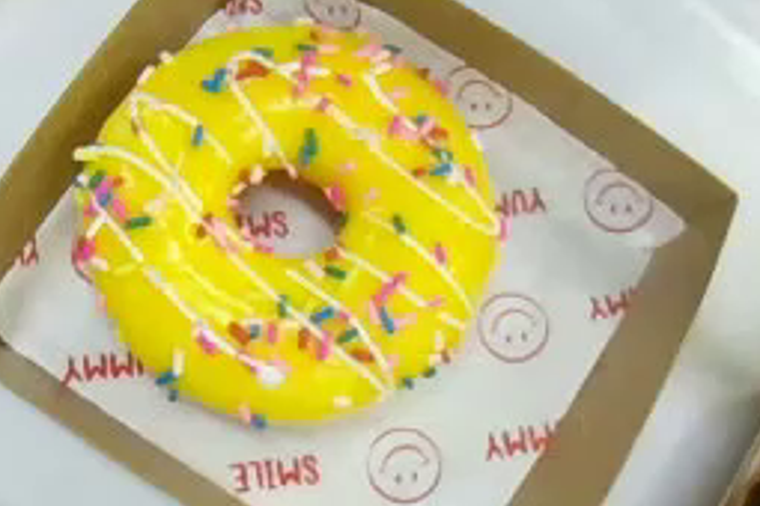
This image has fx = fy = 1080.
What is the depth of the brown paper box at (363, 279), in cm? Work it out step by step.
Physical size ≈ 14.6 cm
Opposite edges: (66, 92), (623, 443)
Size in the image = √((623 − 66)² + (443 − 92)²) = 658 px
Distance from the camera = focal length × physical size / size in the image = 1080 × 14.6 / 658 = 24.0 cm
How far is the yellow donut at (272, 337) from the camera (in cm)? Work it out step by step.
Physical size ≈ 8.7 cm
Opposite edges: (120, 328), (458, 116)
Size in the image = √((458 − 120)² + (328 − 116)²) = 399 px
Distance from the camera = focal length × physical size / size in the image = 1080 × 8.7 / 399 = 23.5 cm
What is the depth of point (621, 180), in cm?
25.9
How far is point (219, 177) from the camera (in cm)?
22.5
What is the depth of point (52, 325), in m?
0.237
